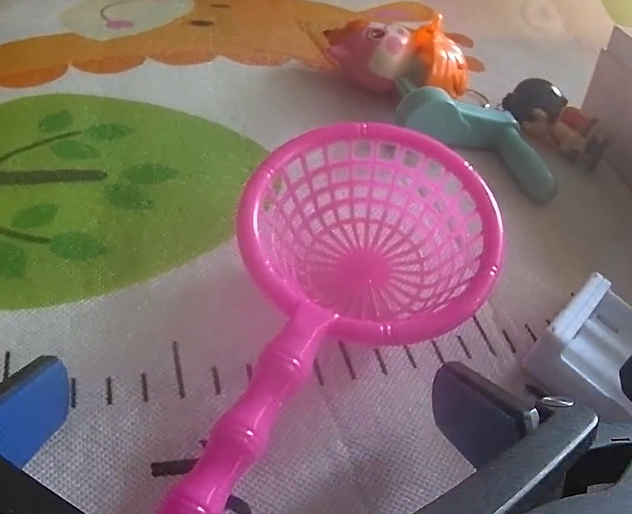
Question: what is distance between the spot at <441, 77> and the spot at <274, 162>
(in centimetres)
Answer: The vector from the spot at <441, 77> to the spot at <274, 162> has a length of 13.5 cm.

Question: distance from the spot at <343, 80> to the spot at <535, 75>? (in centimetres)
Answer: The spot at <343, 80> and the spot at <535, 75> are 16.3 cm apart.

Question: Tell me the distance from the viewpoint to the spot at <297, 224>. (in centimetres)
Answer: The depth of the spot at <297, 224> is 19.8 cm.

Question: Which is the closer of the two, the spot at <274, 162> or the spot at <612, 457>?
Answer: Between the spot at <274, 162> and the spot at <612, 457>, the one closer to the camera is the spot at <612, 457>.

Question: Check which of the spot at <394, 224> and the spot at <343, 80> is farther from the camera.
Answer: Comparing the spot at <343, 80> and the spot at <394, 224>, the more distant object is the spot at <343, 80>.

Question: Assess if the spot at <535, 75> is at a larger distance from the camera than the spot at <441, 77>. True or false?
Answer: true

